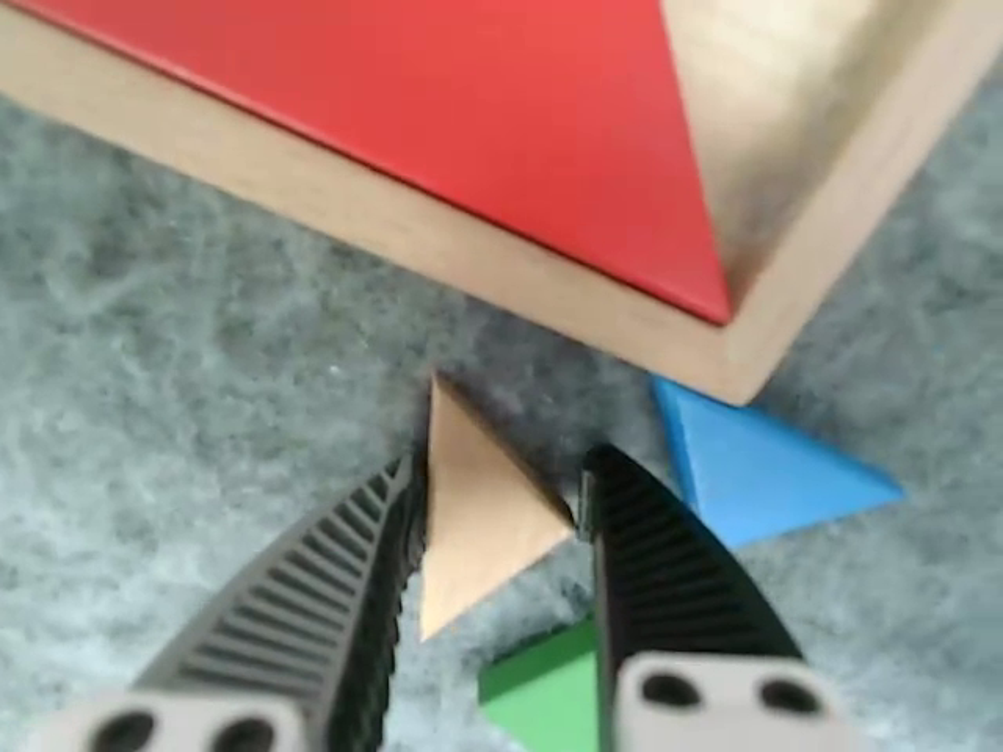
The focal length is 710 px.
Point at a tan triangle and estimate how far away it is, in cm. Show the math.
Position in the image: (478, 524)
Endpoints: (428, 508), (567, 515)
Span in pixels = √((567 − 428)² + (515 − 508)²) = 139 px
True span ≈ 2.3 cm
Depth = focal length × true span / span in pixels = 710 × 2.3 / 139 = 11.7 cm
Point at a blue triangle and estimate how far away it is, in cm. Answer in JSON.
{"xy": [759, 469], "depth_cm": 11.2}
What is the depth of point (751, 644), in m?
0.082
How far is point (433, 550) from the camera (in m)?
0.115
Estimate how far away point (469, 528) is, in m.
0.114
